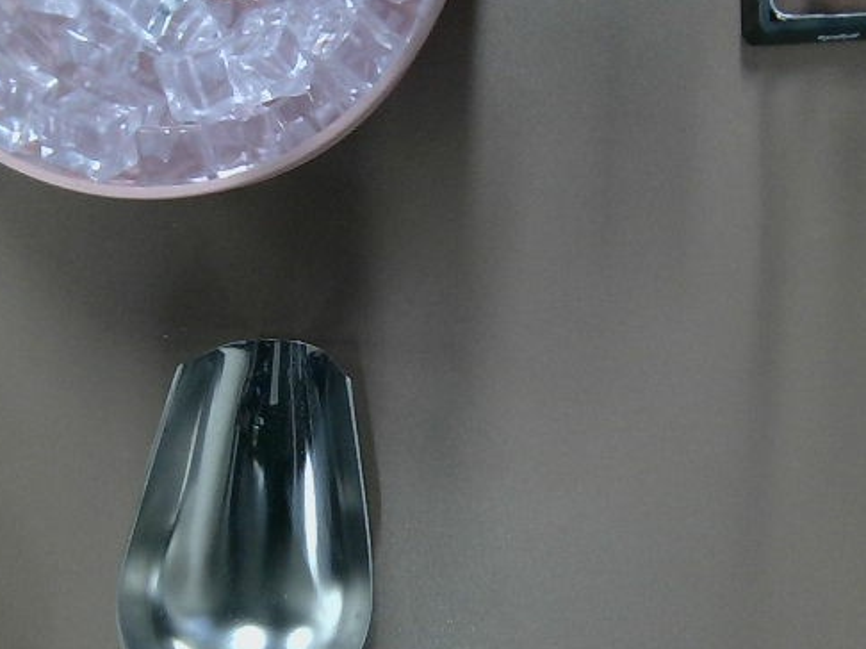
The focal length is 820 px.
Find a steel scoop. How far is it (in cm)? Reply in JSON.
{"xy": [248, 573], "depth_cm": 31.9}
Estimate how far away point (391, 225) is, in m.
0.339
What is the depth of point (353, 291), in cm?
34.1
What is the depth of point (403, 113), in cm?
33.8
